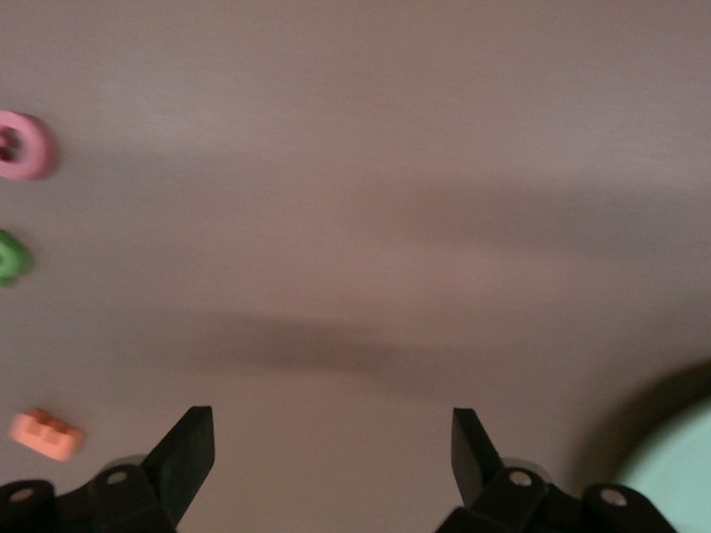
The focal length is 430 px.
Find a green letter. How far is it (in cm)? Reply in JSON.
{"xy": [9, 257], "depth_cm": 22.6}
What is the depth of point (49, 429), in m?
0.25
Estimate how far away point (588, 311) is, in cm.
22.3
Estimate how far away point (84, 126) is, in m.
0.21
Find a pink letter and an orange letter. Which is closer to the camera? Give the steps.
Pink letter: pixel (22, 147), depth ~ 21.8 cm
Orange letter: pixel (47, 434), depth ~ 25.2 cm
Depths: 21.8 < 25.2
Closer to the camera: pink letter
